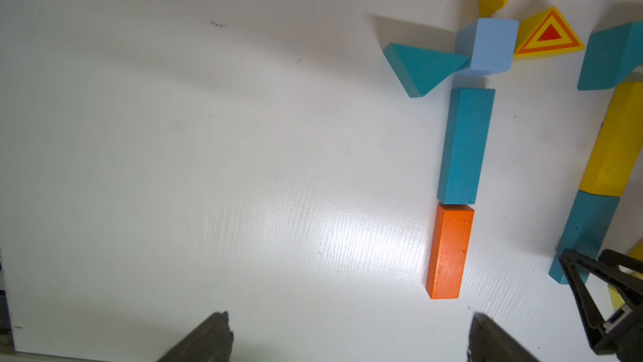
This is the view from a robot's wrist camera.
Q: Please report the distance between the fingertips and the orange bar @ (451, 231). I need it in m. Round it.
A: about 0.16m
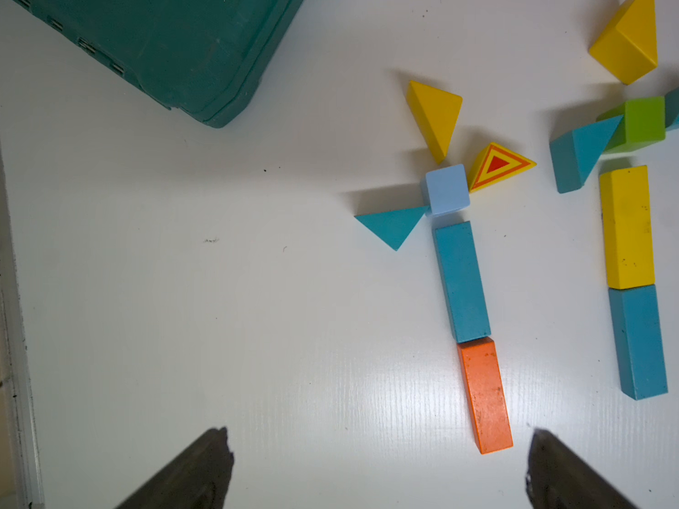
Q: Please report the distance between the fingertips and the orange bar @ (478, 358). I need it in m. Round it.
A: about 0.18m
